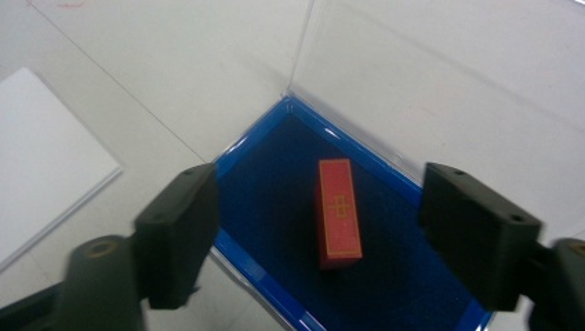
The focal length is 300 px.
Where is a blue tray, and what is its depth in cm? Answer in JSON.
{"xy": [399, 293], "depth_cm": 12.2}
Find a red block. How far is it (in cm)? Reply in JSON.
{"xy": [338, 226], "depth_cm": 9.7}
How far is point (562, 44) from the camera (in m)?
0.195
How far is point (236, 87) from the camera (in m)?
0.187
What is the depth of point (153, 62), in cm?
19.8
